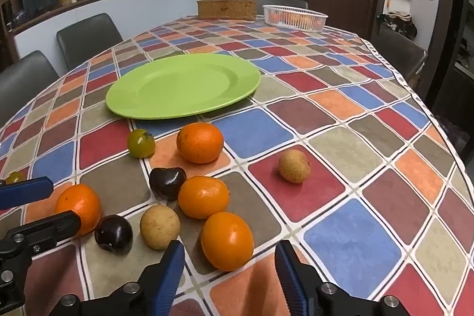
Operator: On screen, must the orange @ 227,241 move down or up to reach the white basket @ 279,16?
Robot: up
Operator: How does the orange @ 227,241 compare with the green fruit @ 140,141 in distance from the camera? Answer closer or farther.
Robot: closer
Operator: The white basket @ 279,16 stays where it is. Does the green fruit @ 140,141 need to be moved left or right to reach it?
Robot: right
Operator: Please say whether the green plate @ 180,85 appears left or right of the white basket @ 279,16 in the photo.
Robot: left
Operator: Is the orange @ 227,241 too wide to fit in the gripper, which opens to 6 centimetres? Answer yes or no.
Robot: no
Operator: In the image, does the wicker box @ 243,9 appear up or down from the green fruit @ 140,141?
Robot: up
